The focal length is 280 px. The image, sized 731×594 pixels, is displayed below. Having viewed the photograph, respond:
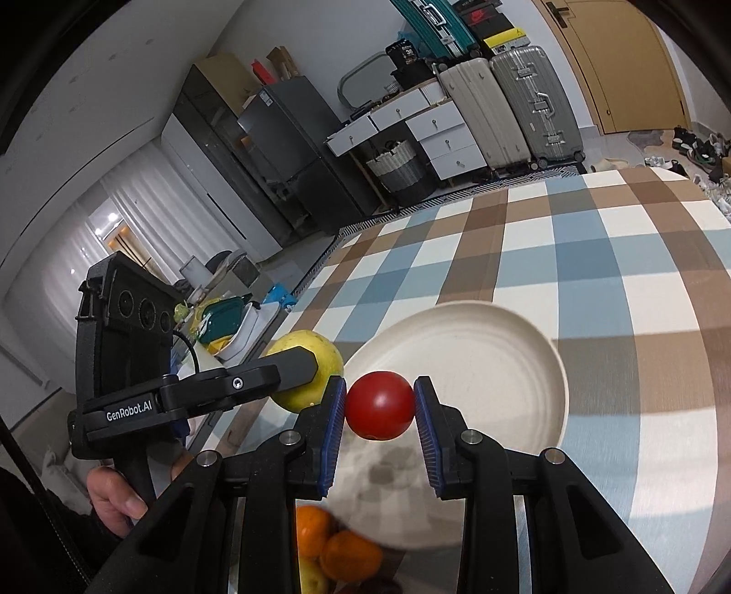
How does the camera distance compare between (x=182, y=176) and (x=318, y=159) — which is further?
(x=182, y=176)

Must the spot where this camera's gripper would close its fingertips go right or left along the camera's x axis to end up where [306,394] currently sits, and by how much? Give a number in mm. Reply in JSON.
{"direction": "left", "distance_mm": 43}

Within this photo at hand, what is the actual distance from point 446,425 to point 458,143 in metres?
1.843

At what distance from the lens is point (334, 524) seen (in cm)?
16.0

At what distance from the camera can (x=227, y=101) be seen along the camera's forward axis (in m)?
1.710

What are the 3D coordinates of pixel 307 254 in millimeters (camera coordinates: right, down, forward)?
(-686, -599, 2603)

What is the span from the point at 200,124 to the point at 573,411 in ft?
11.634

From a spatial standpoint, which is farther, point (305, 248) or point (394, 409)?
point (305, 248)

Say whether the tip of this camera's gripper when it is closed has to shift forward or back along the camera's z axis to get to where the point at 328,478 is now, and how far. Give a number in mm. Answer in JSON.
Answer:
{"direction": "back", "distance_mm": 59}

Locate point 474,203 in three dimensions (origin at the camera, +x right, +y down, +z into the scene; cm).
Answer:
(15.8, -18.8, 42.1)

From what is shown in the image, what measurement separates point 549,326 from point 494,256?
0.419 feet

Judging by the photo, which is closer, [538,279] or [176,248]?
[538,279]

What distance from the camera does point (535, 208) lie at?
1.043 ft

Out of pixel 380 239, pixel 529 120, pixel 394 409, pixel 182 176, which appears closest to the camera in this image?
pixel 394 409

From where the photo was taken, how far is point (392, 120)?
1507mm

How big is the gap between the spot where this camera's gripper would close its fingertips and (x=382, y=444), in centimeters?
10.1

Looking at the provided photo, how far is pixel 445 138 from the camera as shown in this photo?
1475 mm

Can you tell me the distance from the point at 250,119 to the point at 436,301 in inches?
98.80

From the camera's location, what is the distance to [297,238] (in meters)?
3.122

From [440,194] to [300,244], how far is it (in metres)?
1.837

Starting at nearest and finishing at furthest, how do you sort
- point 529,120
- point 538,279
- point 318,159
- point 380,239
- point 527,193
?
1. point 538,279
2. point 527,193
3. point 380,239
4. point 529,120
5. point 318,159

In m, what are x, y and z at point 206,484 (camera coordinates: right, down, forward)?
(-0.044, 0.043, 0.053)

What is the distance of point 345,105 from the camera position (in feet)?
6.155

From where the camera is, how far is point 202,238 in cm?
291.2

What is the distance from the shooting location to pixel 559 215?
27.8cm

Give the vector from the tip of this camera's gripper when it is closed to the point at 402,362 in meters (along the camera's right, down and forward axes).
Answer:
(0.020, 0.005, 0.124)

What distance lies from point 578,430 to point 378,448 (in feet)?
0.486
